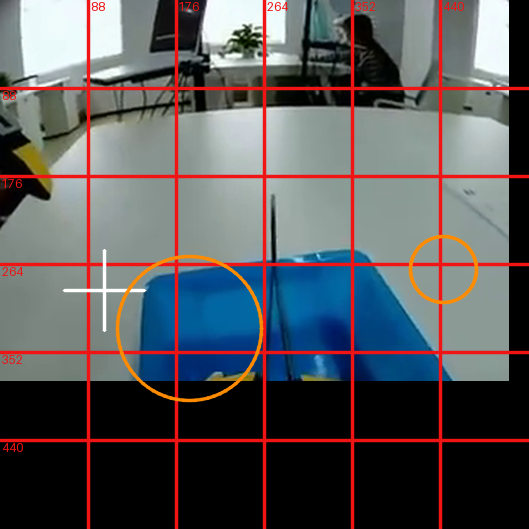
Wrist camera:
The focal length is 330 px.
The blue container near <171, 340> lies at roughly 16.2 centimeters from the camera.
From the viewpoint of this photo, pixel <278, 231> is 29.2 centimeters away.
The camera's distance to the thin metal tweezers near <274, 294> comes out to 17.3 centimeters.
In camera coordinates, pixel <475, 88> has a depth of 263.2 centimeters.
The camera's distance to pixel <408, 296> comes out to 20.9 centimeters.
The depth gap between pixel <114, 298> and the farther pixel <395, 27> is 390.1 centimeters.
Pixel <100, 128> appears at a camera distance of 69.5 centimeters.
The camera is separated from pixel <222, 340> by 17.6 centimeters.
